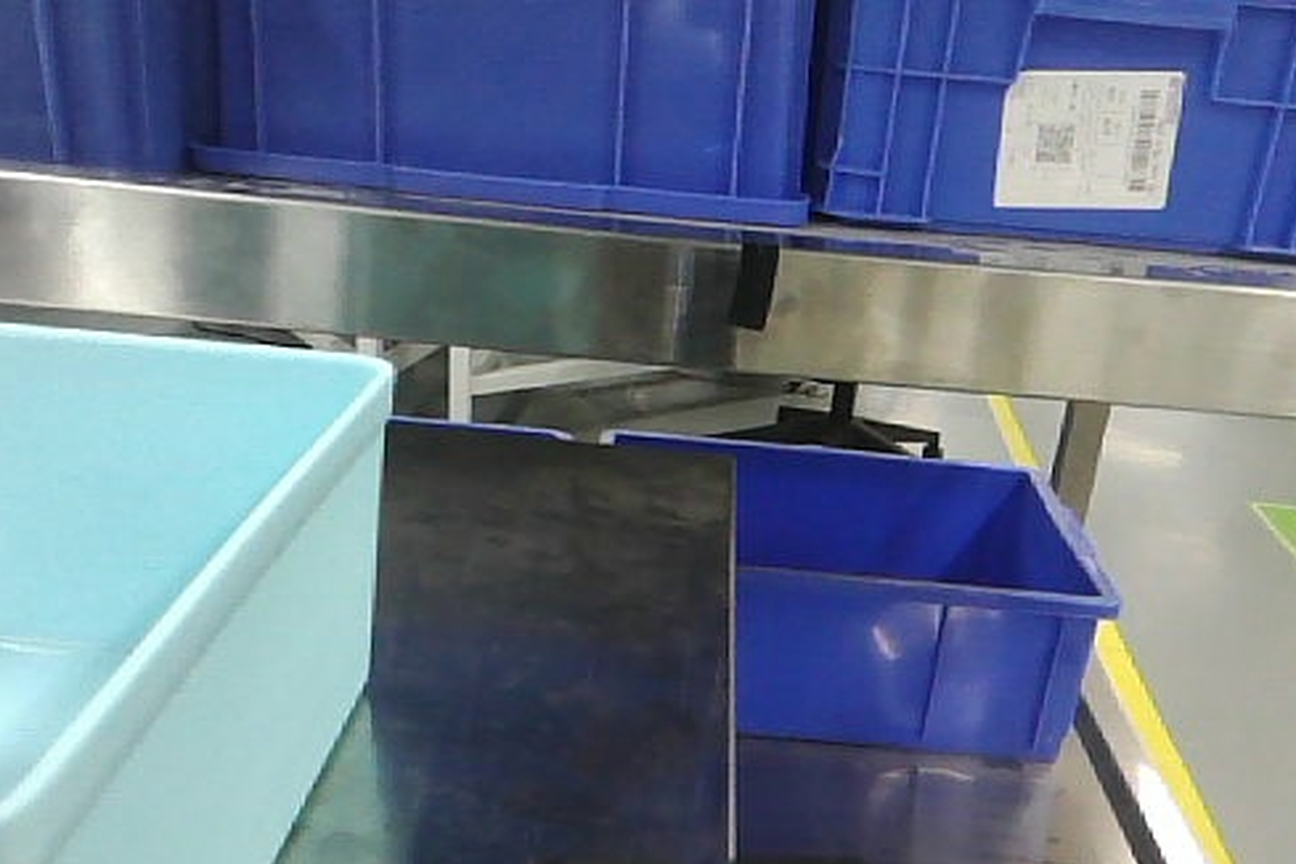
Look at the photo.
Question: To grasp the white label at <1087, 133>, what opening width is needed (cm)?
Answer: 9.5cm

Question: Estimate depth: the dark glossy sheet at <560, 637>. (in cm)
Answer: 44.7cm

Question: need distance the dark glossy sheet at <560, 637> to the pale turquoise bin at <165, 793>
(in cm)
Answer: 21.8cm

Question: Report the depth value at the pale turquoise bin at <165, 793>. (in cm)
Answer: 23.5cm

